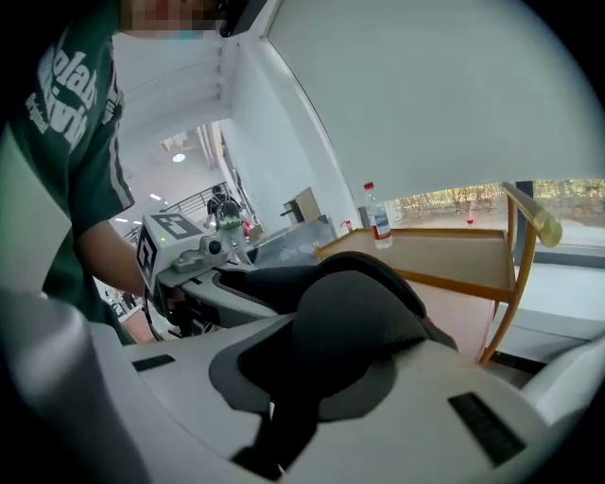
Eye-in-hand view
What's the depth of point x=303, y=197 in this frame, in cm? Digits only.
105.5
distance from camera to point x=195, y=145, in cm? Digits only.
446.8
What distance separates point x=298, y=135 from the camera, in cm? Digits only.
80.8
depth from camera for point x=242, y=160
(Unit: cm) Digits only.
213.8
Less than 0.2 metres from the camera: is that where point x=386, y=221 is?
Nope
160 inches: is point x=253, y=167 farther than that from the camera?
Nope
